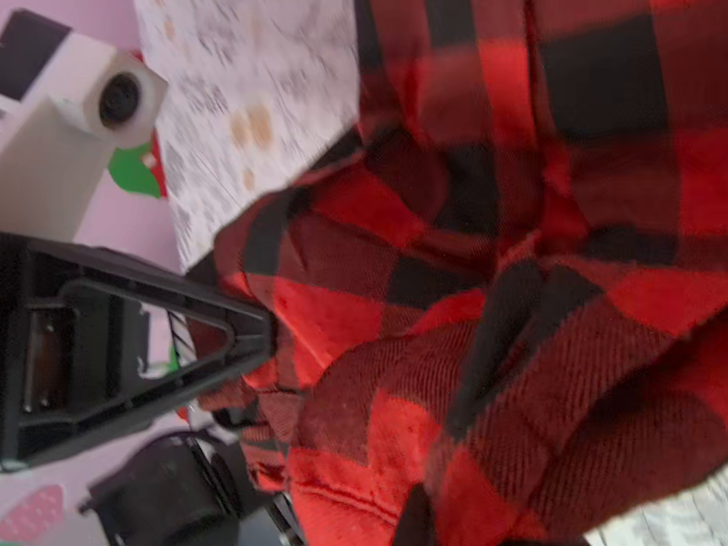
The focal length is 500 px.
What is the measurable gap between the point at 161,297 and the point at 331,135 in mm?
190

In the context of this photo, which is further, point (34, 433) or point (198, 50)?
point (198, 50)

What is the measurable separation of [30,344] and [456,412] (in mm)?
126

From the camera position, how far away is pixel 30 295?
158 millimetres

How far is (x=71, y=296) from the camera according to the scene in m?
0.16

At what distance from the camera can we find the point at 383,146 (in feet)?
0.80

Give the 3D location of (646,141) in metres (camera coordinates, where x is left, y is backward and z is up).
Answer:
(-0.094, -0.148, 0.041)

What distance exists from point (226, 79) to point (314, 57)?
0.14 metres

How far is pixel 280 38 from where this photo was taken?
350 millimetres

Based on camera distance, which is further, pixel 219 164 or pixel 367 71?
pixel 219 164

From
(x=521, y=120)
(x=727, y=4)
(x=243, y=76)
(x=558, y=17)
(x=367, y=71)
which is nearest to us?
(x=727, y=4)

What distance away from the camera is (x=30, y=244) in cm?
15.9

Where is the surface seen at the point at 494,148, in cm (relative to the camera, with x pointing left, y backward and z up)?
(-5.5, -19.8, 4.9)

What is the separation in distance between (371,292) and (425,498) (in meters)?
0.10

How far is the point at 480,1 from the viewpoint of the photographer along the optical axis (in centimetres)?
18.3

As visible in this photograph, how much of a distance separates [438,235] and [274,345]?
0.253ft

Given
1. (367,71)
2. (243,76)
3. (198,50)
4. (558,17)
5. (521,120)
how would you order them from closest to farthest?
(558,17), (521,120), (367,71), (243,76), (198,50)

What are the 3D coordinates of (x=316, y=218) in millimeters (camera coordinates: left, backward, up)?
(16, -191, 19)

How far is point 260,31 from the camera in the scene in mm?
370

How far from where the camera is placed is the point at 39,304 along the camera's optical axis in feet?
0.52

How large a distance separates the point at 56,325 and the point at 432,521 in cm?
12.5

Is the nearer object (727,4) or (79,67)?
(727,4)

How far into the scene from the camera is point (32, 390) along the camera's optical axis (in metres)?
0.16
